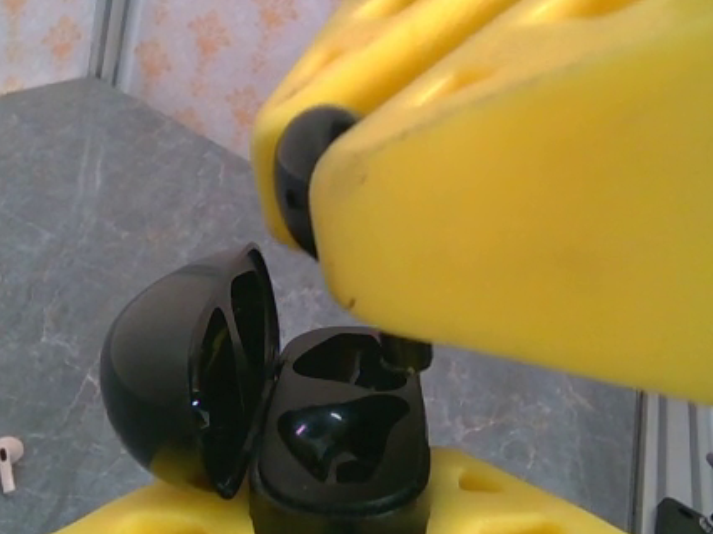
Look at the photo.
[INFO] range to point (275, 203): 0.068 m
[INFO] closer: point (71, 394) or point (141, 508): Point (141, 508)
[INFO] point (611, 231) distance from viewpoint: 0.048 m
[INFO] point (436, 369) camera range: 0.558 m
[INFO] spatial distance point (71, 394) to point (692, 467): 0.499 m
[INFO] sensor-to-point (221, 123) distance: 0.801 m
[INFO] d(point (141, 508), point (436, 369)): 0.501 m
[INFO] point (692, 467) depth: 0.569 m
